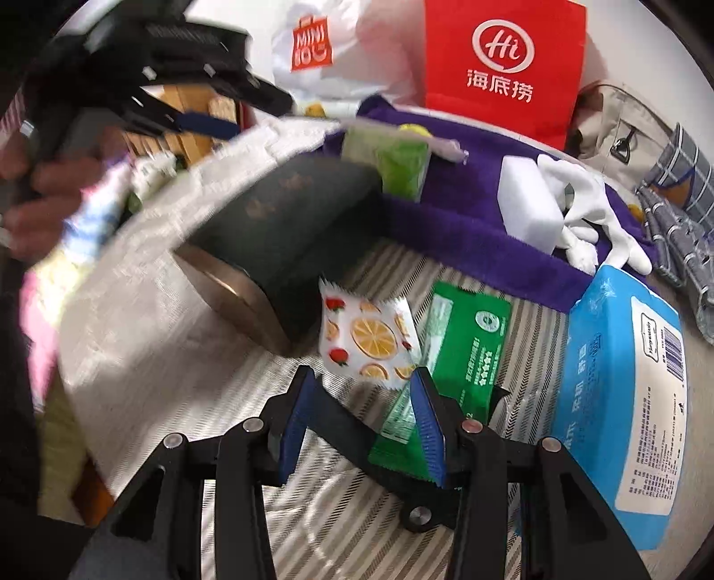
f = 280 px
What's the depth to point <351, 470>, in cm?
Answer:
Point <351, 470> sits about 12.3 cm away.
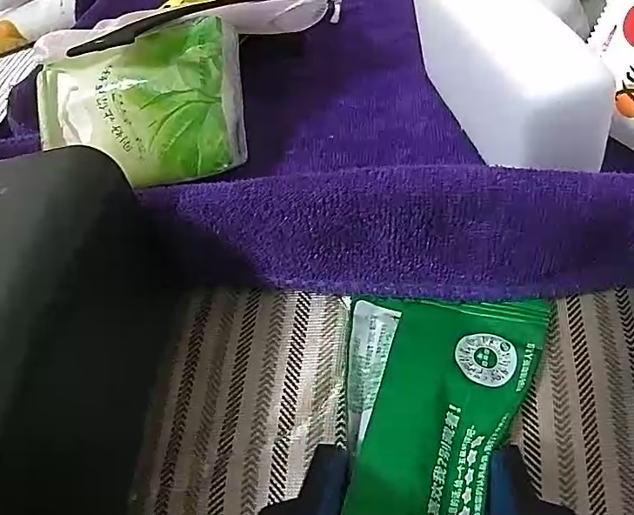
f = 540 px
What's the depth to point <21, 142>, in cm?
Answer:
Point <21, 142> sits about 19.7 cm away.
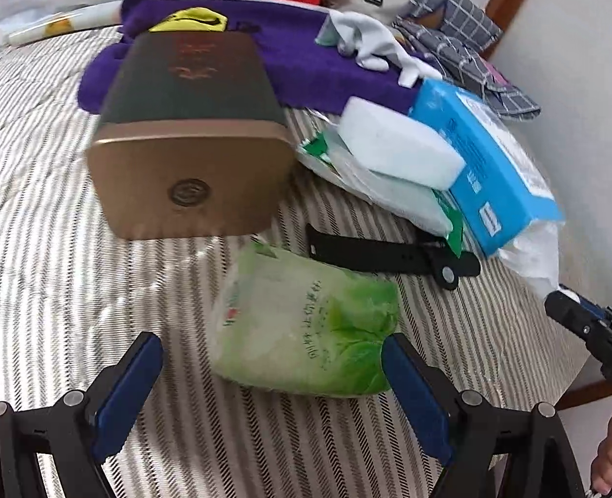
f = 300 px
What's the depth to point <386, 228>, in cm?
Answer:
Point <386, 228> sits about 18.7 cm away.
